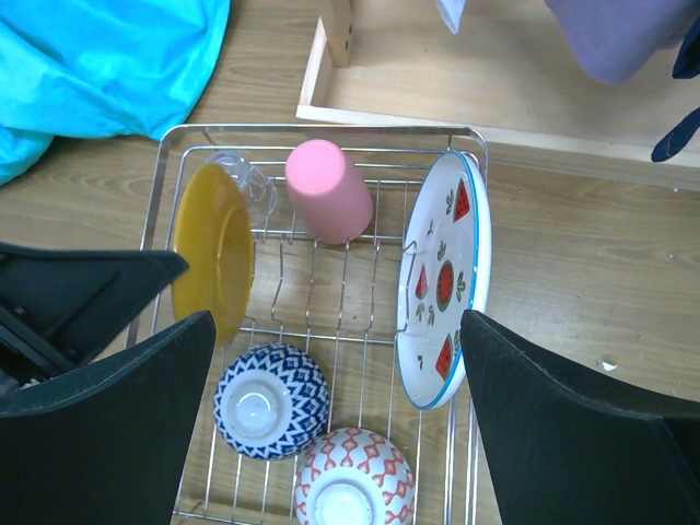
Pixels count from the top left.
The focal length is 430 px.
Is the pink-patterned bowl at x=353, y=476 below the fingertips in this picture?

Yep

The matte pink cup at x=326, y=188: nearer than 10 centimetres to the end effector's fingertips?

Nope

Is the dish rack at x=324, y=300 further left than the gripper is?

Yep

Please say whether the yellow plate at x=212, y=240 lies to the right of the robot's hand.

Nope

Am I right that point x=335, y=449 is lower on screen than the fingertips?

Yep

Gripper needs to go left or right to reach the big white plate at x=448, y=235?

Right

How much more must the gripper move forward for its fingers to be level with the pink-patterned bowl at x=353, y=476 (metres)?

0.017 metres

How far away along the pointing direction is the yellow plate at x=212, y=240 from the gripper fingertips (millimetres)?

117 millimetres

